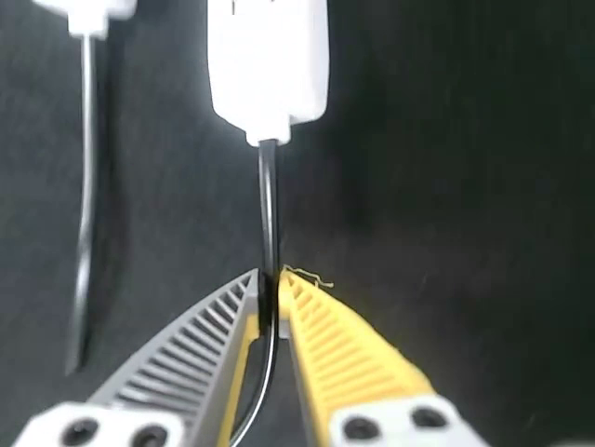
Comparing how far pixel (34, 64) and pixel (210, 331) are from the camera, the farther is pixel (34, 64).
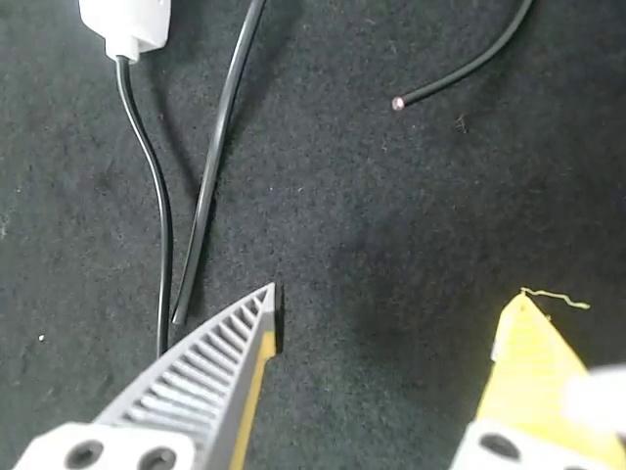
Comparing how far pixel (491, 33) and pixel (520, 351) are from the camera, the farther is pixel (491, 33).
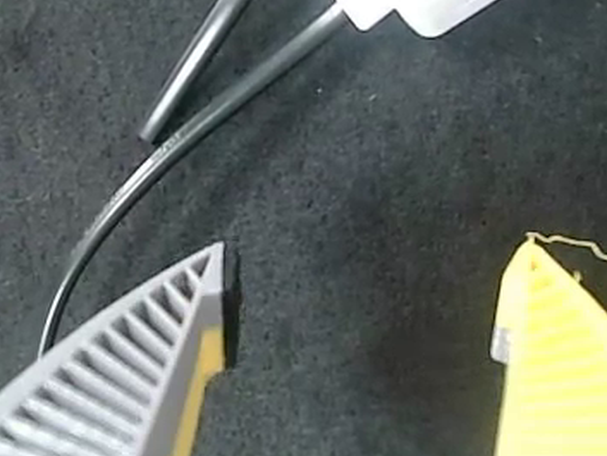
Comparing how far pixel (205, 152) and pixel (129, 370) are from the camera, the farther is pixel (205, 152).
